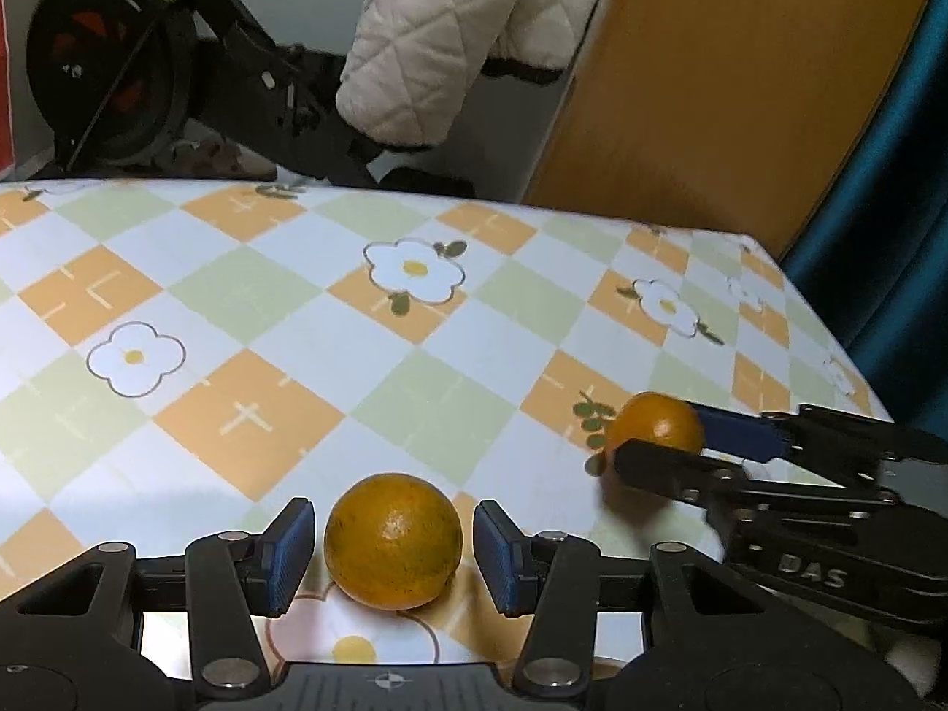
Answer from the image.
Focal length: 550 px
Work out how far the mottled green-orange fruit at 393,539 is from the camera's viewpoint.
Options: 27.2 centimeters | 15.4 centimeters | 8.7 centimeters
15.4 centimeters
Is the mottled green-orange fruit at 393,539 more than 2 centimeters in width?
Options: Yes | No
Yes
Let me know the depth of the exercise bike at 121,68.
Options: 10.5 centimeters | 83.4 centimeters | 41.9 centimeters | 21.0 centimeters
83.4 centimeters
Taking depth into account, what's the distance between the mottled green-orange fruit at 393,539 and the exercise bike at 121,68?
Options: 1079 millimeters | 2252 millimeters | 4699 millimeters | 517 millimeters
1079 millimeters
